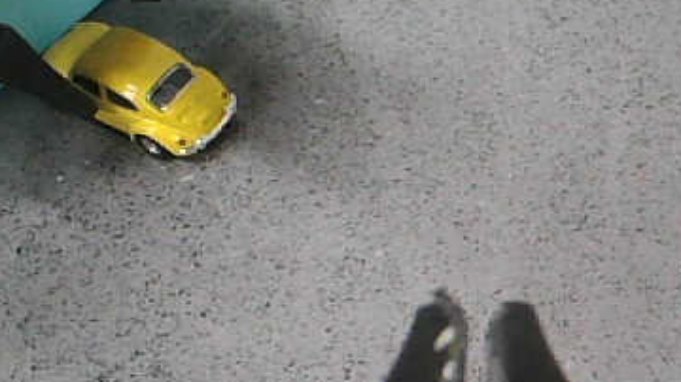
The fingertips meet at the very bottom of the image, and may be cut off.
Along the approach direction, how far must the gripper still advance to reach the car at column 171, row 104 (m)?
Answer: around 0.317 m
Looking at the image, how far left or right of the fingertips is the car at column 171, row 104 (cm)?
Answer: left 13.8 cm
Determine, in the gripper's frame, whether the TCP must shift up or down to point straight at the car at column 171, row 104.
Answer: down
